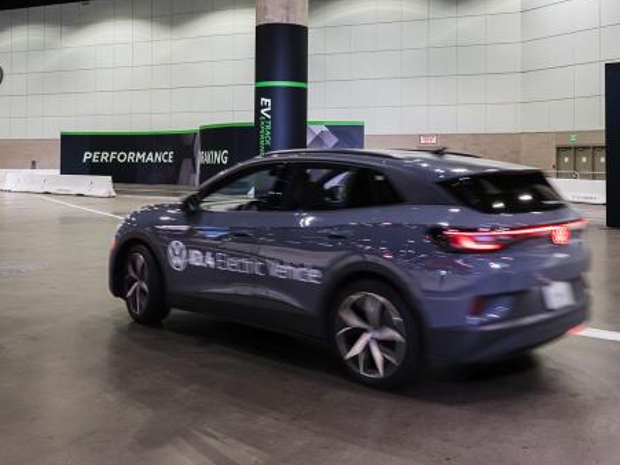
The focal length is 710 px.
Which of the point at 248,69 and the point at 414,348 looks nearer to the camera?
the point at 414,348

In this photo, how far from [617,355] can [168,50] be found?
37.8 metres

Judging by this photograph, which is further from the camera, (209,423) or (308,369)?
(308,369)

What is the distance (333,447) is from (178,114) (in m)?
37.6

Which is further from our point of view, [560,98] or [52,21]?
[52,21]

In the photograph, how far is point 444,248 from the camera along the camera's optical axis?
4.26 metres

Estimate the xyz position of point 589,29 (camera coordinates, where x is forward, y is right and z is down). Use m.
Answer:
(28.63, 11.52, -8.38)

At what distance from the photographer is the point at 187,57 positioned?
39.4 m

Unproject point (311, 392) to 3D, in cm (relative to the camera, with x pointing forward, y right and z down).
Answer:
(464, 1, 104)

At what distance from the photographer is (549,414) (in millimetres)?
4163

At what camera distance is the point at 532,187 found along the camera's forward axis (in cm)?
483

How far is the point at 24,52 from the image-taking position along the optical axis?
44969 millimetres

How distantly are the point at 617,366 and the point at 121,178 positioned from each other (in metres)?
37.2

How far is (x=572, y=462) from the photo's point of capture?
346cm

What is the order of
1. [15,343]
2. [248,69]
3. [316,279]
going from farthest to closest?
[248,69], [15,343], [316,279]

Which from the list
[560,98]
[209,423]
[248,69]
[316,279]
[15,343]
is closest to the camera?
[209,423]

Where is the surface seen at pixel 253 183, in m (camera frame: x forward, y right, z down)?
(5.99, -0.47, -0.41)

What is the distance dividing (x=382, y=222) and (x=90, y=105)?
4125 cm

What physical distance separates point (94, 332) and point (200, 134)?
2921 cm

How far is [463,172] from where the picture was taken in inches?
180

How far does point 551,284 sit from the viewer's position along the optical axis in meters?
4.52

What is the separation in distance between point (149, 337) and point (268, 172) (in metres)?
1.80

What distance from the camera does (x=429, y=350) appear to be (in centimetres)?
434
